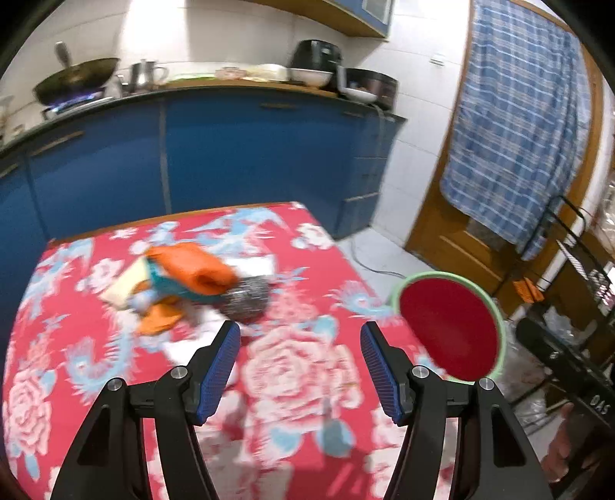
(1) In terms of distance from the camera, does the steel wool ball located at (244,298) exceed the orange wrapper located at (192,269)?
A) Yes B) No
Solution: A) Yes
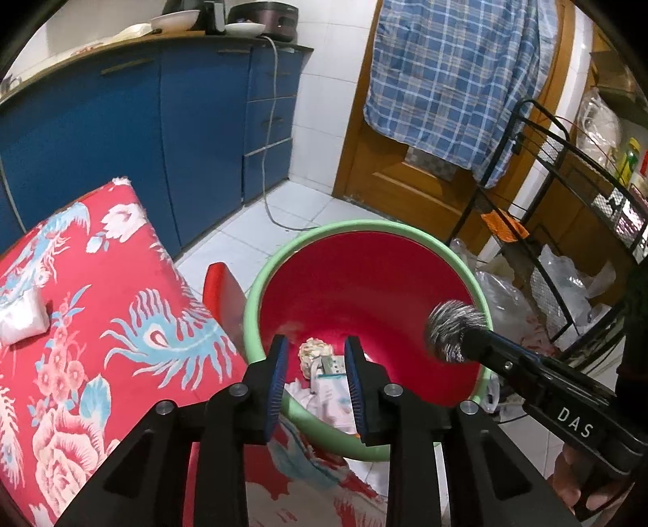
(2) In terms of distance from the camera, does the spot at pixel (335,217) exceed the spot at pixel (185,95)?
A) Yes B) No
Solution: A) Yes
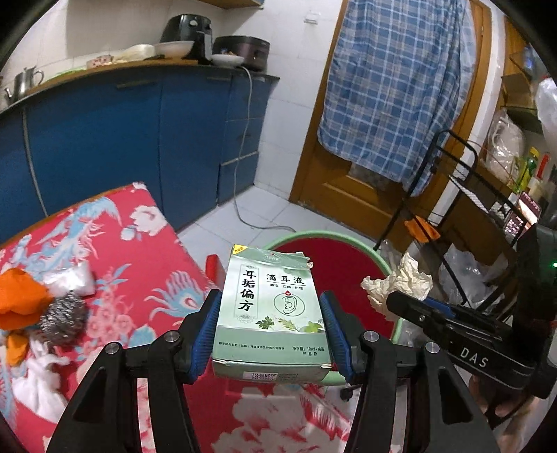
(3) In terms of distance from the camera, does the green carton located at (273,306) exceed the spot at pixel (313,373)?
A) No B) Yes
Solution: B) Yes
